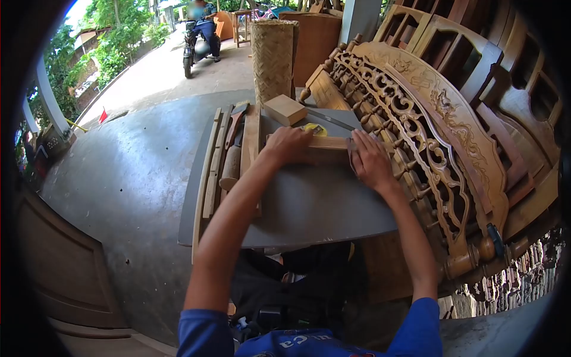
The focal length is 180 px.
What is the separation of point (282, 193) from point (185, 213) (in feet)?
0.673

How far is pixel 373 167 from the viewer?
33.9cm

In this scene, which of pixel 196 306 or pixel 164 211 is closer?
pixel 196 306

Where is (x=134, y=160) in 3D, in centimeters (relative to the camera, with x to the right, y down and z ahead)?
(-119.4, -16.4, 98.0)

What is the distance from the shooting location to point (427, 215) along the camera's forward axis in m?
0.502

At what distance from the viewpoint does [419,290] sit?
0.733 ft

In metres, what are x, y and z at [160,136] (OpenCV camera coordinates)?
(-1.057, -0.367, 1.137)

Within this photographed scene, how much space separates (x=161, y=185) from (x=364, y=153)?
109.5cm

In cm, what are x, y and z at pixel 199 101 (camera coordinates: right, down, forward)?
(-87.1, -74.4, 140.9)

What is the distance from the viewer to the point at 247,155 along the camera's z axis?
1.202 ft

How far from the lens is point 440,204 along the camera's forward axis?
1.350 feet

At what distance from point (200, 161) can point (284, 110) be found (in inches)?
9.93

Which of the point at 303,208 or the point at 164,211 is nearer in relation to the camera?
the point at 303,208

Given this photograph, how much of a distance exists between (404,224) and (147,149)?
61.59 inches

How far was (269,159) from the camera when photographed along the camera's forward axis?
29.5cm

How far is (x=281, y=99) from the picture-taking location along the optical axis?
0.484 m

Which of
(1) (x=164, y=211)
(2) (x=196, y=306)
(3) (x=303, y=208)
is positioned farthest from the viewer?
(1) (x=164, y=211)

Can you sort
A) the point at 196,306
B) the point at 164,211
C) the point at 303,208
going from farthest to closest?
the point at 164,211 → the point at 303,208 → the point at 196,306

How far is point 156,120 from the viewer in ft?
4.111

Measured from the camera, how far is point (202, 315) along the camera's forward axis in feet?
0.459

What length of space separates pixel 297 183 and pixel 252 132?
157 millimetres

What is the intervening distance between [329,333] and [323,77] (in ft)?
4.322
